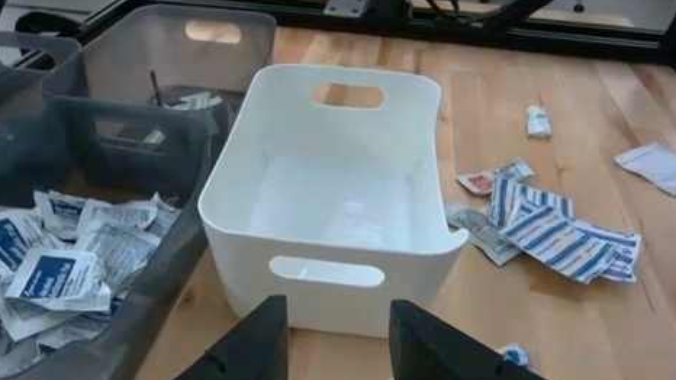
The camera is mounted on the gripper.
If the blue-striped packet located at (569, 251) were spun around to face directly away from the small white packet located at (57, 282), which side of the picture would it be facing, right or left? right
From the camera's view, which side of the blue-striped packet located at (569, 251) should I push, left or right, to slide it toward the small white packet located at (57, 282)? right
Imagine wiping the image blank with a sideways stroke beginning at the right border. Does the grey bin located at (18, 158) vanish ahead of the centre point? no
